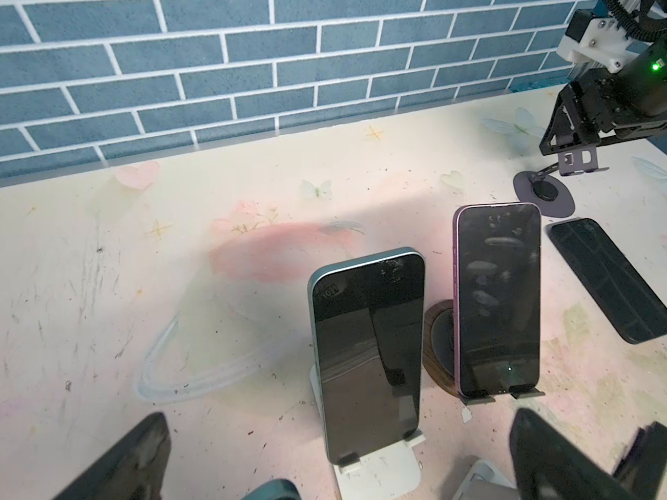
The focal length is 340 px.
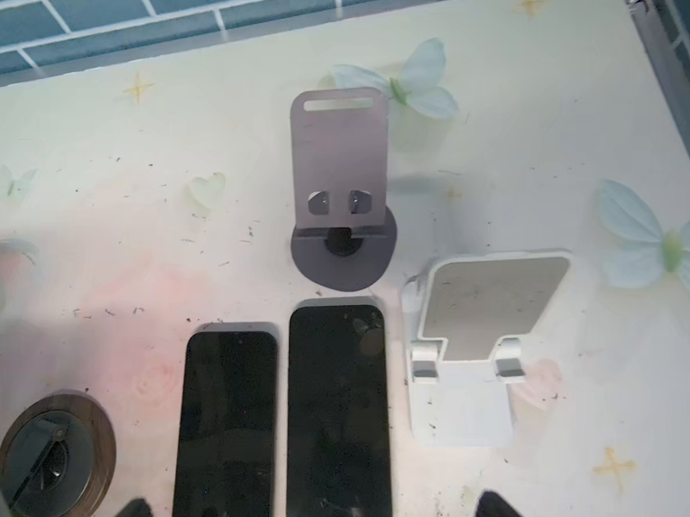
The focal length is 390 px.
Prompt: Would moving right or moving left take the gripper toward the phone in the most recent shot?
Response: left

